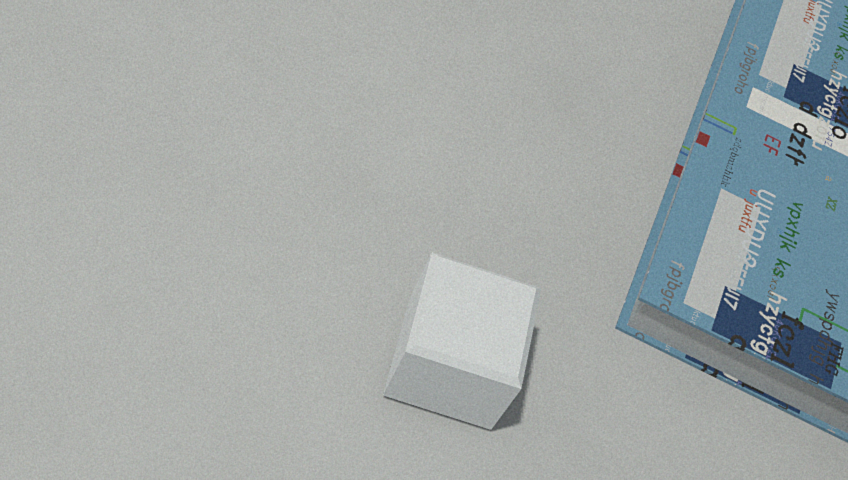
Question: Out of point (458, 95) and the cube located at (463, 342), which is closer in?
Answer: The cube located at (463, 342).

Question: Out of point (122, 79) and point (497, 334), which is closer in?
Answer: Point (497, 334).

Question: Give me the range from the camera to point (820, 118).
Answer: 28.4 centimeters.

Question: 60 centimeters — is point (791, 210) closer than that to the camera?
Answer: Yes.

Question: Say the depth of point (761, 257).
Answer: 25.8 centimeters.

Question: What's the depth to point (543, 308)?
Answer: 25.5 centimeters.

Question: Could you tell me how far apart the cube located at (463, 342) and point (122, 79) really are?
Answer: 9.7 centimeters.

